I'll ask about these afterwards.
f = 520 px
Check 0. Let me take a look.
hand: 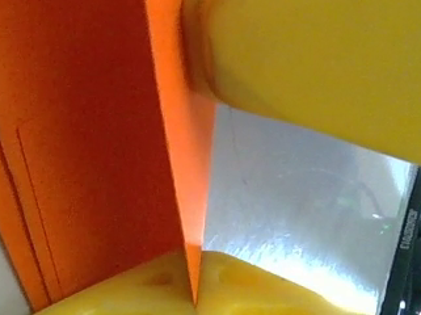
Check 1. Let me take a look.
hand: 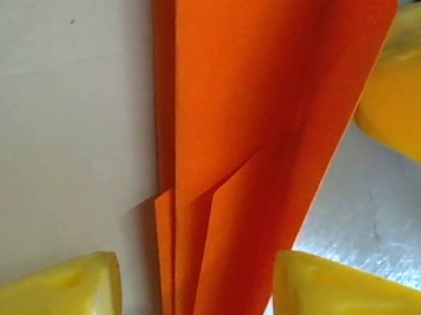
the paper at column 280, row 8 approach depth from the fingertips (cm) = 4
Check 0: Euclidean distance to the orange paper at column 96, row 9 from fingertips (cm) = 5
